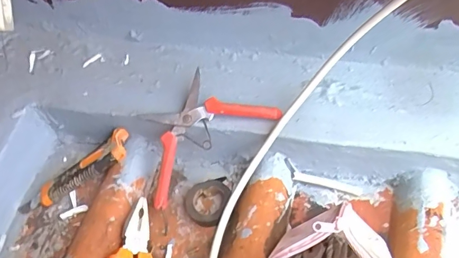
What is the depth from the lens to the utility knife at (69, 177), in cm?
55.3
